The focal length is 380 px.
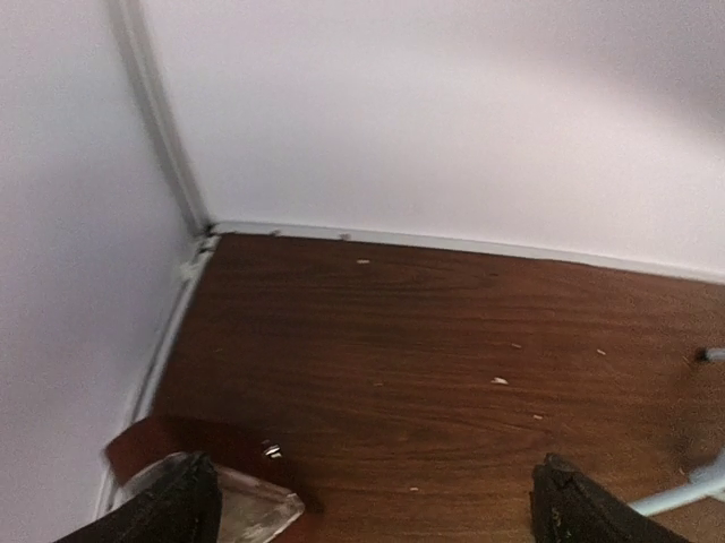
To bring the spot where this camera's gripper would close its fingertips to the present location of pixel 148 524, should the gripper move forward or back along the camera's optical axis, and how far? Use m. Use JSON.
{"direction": "back", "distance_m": 0.036}

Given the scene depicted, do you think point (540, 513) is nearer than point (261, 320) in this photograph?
Yes

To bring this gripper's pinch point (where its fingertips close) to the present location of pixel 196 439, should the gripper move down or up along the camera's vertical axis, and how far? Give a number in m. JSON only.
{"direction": "down", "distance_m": 0.026}

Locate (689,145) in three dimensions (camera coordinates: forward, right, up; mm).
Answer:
(328, 381, 166)

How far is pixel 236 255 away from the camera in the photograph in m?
0.47

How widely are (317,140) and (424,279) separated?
0.672 feet

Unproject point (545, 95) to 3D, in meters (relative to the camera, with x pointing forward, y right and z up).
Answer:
(0.331, 0.177, 0.192)

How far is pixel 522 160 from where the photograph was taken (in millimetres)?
396

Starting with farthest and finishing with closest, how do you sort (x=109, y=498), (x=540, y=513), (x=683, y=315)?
(x=683, y=315) → (x=109, y=498) → (x=540, y=513)

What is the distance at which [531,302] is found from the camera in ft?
1.42

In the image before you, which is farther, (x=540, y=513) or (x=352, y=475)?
(x=352, y=475)

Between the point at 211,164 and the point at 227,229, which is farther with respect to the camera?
the point at 227,229

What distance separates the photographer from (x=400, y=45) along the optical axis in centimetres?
31.3

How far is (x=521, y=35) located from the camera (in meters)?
0.29

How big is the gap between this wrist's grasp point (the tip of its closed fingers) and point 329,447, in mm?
261

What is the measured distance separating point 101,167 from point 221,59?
0.17 meters

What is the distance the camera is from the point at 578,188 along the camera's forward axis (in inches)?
16.21

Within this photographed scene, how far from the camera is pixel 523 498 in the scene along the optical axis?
297 millimetres

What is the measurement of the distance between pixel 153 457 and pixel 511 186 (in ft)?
1.43

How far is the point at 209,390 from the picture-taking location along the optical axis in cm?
36.0

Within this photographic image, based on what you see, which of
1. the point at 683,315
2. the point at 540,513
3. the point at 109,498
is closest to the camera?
the point at 540,513

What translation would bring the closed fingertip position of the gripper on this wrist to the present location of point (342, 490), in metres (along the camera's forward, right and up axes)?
(0.214, -0.028, -0.133)

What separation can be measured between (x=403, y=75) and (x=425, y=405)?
32.6 centimetres

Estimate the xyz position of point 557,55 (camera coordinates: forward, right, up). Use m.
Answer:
(0.295, 0.180, 0.221)

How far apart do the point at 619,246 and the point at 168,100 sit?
0.62 metres

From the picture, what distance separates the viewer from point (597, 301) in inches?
17.07

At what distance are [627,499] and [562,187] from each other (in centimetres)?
36.2
